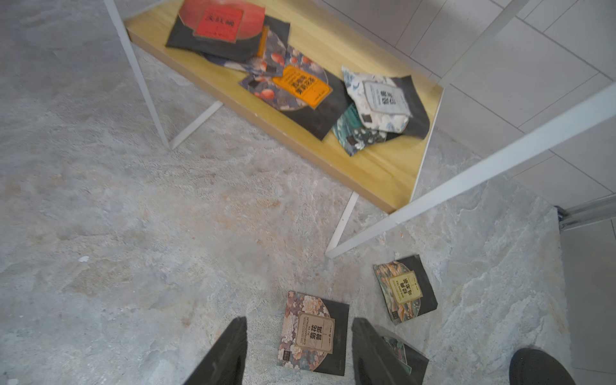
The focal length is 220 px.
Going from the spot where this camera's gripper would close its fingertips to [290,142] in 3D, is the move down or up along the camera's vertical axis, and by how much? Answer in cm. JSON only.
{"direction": "up", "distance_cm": 10.1}

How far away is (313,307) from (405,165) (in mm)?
200

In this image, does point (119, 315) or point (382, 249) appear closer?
point (119, 315)

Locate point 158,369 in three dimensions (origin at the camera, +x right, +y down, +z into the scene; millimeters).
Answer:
(-149, 164, 230)

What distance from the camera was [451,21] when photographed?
1.310 feet

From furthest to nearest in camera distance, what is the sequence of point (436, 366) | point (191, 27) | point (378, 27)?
point (378, 27) > point (436, 366) > point (191, 27)

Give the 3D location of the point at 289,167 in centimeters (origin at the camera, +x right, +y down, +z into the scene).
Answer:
(-1.6, -5.8, 37.0)

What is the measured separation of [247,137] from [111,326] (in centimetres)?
29.4

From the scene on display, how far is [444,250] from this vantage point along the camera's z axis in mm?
378

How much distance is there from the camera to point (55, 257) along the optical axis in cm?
24.8

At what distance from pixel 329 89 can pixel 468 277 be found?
0.375 meters

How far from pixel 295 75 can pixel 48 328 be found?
0.350 m

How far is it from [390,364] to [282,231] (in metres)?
0.262

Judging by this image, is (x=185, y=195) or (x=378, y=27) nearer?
(x=185, y=195)

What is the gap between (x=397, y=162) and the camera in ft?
0.667

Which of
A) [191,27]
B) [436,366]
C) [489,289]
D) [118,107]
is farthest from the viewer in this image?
[489,289]

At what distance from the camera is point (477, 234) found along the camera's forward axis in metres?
0.411

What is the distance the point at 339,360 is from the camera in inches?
10.73

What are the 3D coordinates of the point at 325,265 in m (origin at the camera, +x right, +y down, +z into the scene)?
(0.039, 0.085, 0.318)

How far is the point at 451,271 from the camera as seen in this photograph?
1.194ft

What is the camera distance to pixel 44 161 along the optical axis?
0.285m

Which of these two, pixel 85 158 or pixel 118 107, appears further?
pixel 118 107

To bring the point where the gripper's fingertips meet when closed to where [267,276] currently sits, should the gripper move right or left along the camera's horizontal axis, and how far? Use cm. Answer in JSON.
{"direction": "left", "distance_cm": 4.3}

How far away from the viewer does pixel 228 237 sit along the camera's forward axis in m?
0.301

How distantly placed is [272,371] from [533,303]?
1.513 ft

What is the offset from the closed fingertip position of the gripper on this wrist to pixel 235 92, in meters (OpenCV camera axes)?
(-0.057, -0.142, 0.094)

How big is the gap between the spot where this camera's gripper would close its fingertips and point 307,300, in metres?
0.207
